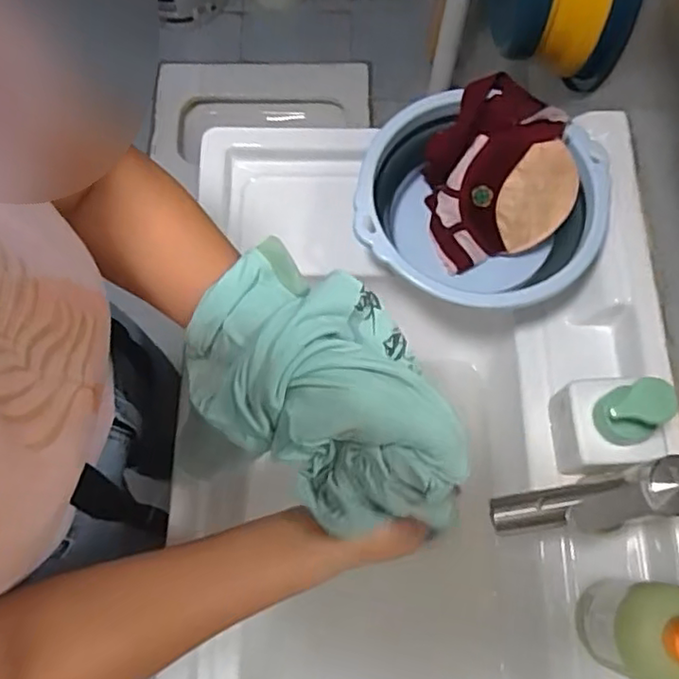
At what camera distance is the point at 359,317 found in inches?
15.47

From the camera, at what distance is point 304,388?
0.37 meters

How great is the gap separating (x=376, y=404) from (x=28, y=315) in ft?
0.60

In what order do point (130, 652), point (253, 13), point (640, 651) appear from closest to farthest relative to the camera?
1. point (130, 652)
2. point (640, 651)
3. point (253, 13)

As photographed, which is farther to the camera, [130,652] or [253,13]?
[253,13]

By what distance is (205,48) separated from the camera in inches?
67.69

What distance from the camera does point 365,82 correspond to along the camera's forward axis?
5.513ft

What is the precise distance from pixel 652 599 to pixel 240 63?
1642 mm

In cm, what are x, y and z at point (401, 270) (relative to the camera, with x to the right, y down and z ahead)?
(5.6, -6.2, 57.4)

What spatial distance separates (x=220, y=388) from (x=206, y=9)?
1602 mm

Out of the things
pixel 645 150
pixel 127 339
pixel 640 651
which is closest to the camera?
pixel 640 651

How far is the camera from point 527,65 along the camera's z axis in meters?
0.80

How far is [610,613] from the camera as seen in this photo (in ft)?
1.61

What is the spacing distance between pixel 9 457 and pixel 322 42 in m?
1.68

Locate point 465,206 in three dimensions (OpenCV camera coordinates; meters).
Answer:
(0.127, -0.134, 0.638)

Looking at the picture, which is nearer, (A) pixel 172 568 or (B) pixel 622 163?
(A) pixel 172 568

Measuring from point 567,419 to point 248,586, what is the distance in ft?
1.08

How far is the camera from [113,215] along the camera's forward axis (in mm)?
375

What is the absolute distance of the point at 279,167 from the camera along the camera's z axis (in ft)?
2.33

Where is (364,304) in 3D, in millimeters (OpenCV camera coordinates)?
(16, -22, 395)

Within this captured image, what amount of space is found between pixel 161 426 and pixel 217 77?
54.16 inches

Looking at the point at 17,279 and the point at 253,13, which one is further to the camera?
the point at 253,13

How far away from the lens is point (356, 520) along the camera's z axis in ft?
1.28
